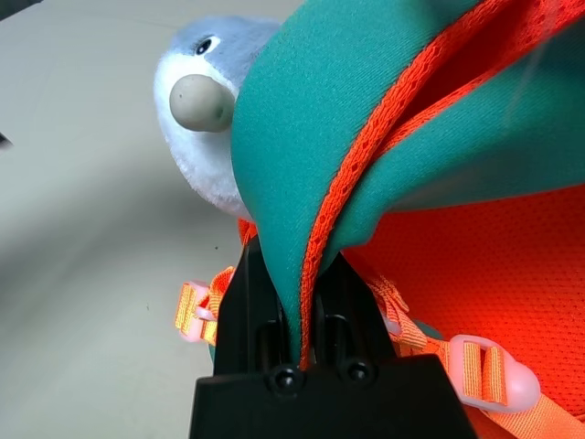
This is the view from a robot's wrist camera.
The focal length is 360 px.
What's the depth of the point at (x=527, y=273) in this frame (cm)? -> 16 cm.
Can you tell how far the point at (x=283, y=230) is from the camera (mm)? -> I'd estimate 84 mm.
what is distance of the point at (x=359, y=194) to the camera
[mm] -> 76 mm.
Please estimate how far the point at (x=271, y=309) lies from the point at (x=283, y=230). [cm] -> It's about 2 cm.
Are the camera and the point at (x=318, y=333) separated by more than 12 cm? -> Nope
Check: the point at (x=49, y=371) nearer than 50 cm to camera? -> Yep
